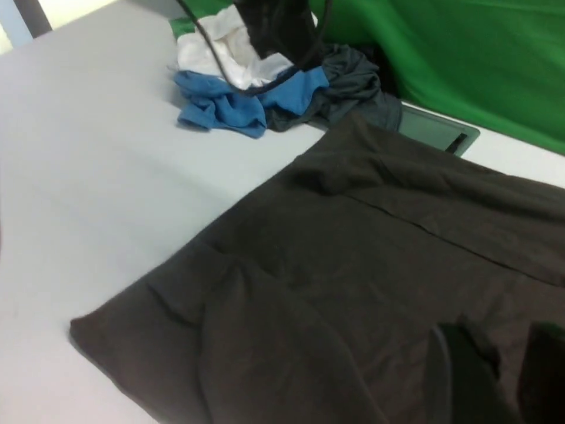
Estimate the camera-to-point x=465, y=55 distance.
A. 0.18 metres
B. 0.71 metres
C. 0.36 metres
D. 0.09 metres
B. 0.71 metres
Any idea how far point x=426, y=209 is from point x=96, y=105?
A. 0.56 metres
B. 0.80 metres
A. 0.56 metres
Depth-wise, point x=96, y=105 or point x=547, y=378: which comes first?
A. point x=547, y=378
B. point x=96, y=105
A. point x=547, y=378
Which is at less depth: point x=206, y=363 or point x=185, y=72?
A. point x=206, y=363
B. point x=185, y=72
A. point x=206, y=363
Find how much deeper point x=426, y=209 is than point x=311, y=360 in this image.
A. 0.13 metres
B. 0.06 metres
A. 0.13 metres
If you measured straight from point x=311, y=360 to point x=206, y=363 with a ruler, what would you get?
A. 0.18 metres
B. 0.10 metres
B. 0.10 metres
